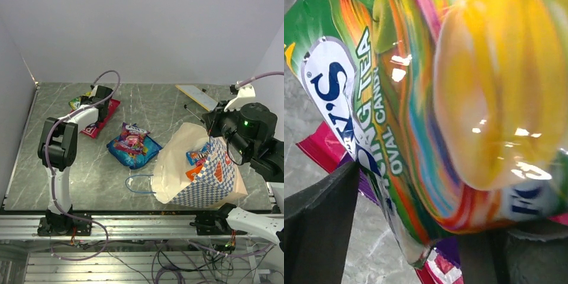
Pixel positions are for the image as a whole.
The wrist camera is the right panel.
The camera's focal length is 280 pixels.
**Question:** From the yellow-green packet at 486,91, how far is the spot at pixel 320,244? (Unit: inches) Return JSON.
**Answer:** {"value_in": 3.0}

**Question:** From the spot at pixel 377,236, how far is the spot at pixel 542,147? (Unit: inches) Return JSON.
**Answer:** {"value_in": 7.8}

**Question:** From the spot at pixel 454,228, how far is the spot at pixel 401,276? (Unit: inches) Return JSON.
**Answer:** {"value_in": 6.5}

**Question:** From the spot at pixel 542,217, how far is the spot at pixel 356,52? (Unit: inches) Return JSON.
**Answer:** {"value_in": 3.5}

**Question:** What's the camera depth reading for the yellow-green packet at 486,91? (Unit: inches) Return JSON.
**Answer:** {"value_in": 3.1}

